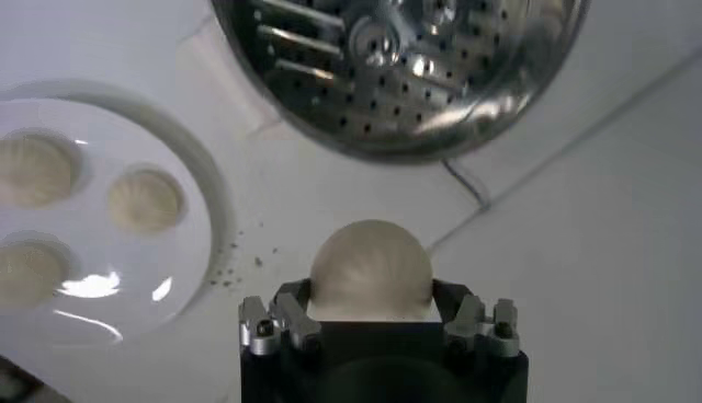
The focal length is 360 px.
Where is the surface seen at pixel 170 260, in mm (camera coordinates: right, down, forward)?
(-256, 79, 495)

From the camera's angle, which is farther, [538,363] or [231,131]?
[538,363]

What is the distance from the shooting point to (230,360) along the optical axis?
57.0cm

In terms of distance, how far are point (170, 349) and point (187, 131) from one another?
33.6 cm

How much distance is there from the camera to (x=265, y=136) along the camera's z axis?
47.3cm

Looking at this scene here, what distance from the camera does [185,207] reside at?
18.66 inches

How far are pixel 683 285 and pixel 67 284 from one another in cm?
109.0

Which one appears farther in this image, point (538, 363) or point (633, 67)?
point (538, 363)

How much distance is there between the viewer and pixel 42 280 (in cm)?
46.6

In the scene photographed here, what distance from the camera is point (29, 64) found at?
1.309 ft

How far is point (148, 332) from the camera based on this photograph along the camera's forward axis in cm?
53.2

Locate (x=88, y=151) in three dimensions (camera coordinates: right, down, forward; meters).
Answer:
(-0.324, -0.063, 0.433)

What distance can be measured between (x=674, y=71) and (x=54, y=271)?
96.2cm

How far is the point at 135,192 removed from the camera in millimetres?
460

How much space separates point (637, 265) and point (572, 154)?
0.29 metres

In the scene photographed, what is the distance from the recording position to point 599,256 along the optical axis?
2.145ft

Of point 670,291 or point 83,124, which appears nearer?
point 83,124
